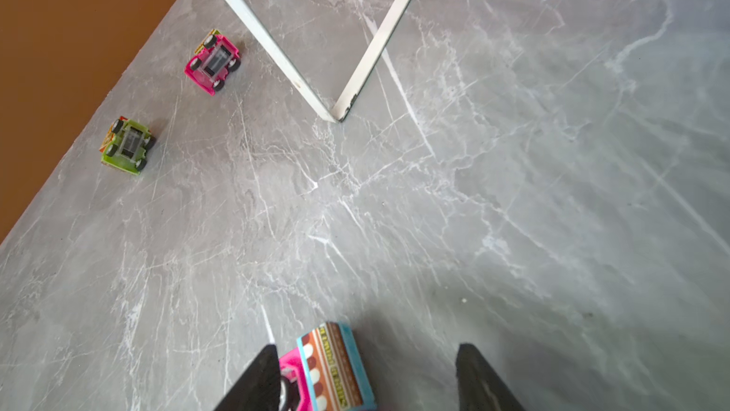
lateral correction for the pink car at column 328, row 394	Left
